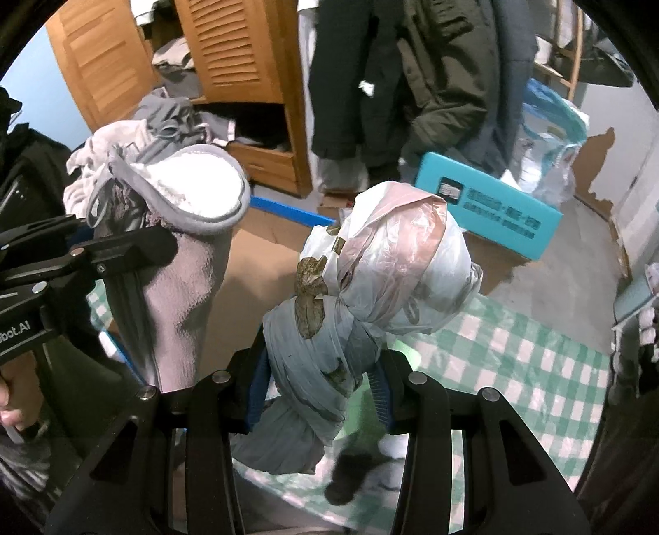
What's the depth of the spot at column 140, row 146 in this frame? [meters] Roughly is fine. 0.58 meters from the camera.
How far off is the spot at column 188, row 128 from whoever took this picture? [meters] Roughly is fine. 0.80 meters, roughly.
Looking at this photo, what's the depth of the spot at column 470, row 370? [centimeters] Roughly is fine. Looks like 31 centimeters.
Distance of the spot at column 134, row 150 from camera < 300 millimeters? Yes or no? no
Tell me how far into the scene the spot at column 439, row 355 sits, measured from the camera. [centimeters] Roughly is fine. The camera is 32 centimeters from the spot at column 439, row 355.
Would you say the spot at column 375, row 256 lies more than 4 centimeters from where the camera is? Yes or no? yes
